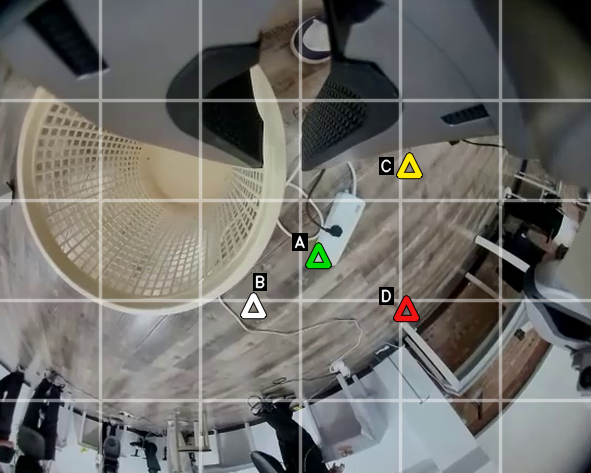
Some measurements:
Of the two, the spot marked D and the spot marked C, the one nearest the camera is the spot marked C.
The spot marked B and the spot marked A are 276 mm apart.
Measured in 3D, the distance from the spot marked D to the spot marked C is 1064 mm.
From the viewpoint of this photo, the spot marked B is 512 mm away.
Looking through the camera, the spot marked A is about 490 mm away.
